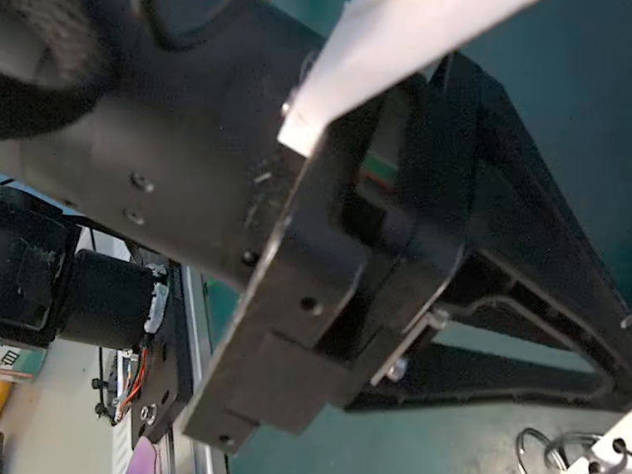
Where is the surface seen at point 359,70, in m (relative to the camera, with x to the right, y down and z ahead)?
(0.008, -0.024, 0.087)

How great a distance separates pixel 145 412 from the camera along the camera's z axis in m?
0.40

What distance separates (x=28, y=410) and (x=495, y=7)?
2.521 feet

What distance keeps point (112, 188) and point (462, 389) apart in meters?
0.08

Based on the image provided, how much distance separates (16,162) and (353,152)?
0.07 m

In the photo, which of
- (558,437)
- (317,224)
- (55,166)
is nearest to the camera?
(317,224)

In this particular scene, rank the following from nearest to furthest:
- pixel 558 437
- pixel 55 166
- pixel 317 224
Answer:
pixel 317 224 < pixel 55 166 < pixel 558 437

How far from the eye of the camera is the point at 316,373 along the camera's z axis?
102 mm

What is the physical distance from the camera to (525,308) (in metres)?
0.11

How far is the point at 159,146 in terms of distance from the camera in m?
0.10

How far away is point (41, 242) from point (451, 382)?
0.34 metres

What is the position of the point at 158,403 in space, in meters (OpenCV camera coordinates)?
(-0.102, 0.107, 0.402)

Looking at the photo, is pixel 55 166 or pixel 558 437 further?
pixel 558 437

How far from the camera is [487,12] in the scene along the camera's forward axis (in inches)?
2.83

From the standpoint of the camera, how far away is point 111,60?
9.9cm

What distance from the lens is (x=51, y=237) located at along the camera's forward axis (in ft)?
1.33

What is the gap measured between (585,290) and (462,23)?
6.7 centimetres

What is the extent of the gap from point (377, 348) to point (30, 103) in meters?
0.07

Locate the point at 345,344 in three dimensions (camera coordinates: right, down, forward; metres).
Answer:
(0.006, 0.019, 0.103)

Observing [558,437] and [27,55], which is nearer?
[27,55]

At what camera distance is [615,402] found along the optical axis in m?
0.13

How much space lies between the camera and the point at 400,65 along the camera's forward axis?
8.4 cm
